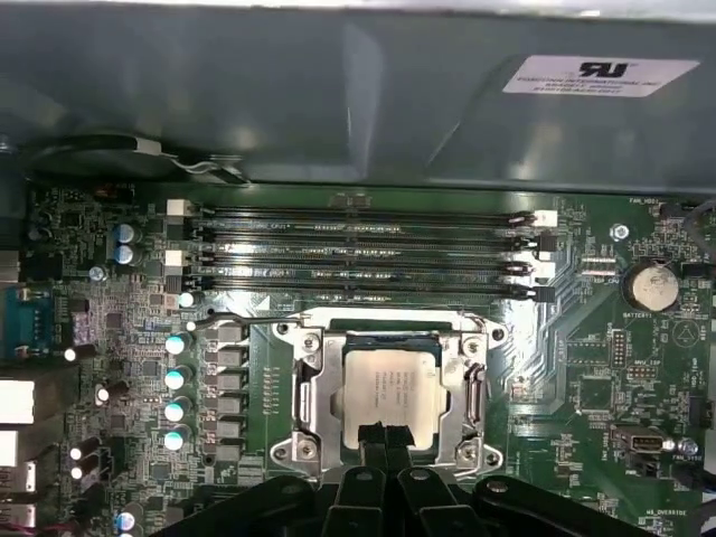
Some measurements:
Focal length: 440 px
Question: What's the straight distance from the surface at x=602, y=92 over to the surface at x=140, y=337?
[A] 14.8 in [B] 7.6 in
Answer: [B]

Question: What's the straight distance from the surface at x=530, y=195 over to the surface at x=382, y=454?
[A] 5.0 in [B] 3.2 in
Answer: [A]

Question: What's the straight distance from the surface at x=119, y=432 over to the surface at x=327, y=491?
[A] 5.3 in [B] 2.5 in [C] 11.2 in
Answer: [A]

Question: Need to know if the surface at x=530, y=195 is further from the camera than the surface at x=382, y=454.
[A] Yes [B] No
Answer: [A]

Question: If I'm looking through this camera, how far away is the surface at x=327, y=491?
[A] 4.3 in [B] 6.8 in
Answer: [A]

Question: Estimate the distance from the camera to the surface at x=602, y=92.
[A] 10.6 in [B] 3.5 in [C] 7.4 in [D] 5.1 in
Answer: [B]

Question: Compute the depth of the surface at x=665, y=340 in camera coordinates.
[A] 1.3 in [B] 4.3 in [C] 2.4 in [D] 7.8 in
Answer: [D]

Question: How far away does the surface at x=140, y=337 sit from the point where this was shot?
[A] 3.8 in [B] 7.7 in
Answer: [B]

